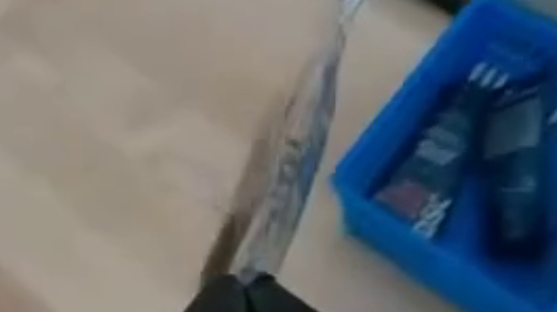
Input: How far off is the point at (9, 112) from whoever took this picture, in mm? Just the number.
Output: 395
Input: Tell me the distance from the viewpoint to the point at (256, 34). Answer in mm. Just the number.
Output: 442
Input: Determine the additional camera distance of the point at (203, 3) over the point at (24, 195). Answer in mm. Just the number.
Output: 85
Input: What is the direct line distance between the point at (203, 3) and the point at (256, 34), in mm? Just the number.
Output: 43
